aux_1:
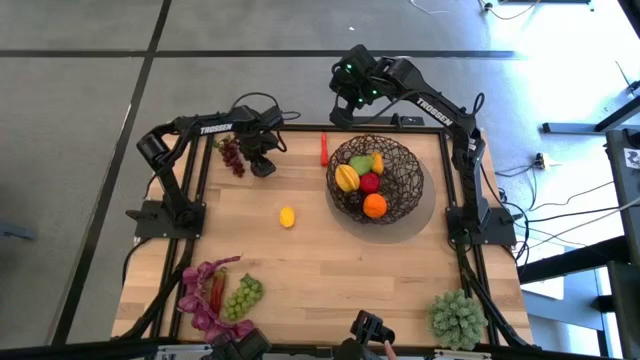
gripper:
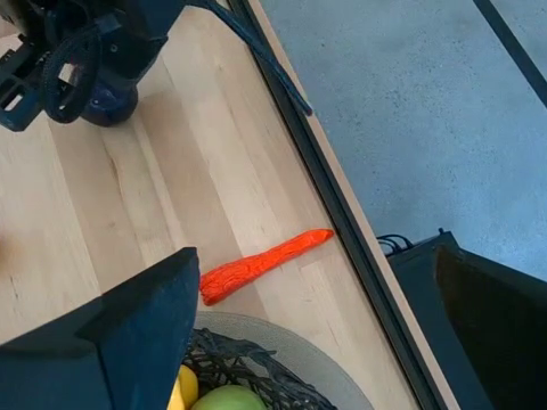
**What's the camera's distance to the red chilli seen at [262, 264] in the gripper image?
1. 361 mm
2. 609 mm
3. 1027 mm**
1

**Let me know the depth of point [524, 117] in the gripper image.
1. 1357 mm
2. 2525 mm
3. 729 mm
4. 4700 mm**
1

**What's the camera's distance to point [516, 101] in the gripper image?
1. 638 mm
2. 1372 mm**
2

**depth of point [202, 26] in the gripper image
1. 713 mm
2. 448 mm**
2

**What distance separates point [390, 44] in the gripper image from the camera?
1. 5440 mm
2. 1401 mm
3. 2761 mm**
2

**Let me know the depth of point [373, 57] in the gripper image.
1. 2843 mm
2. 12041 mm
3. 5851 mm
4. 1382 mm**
4

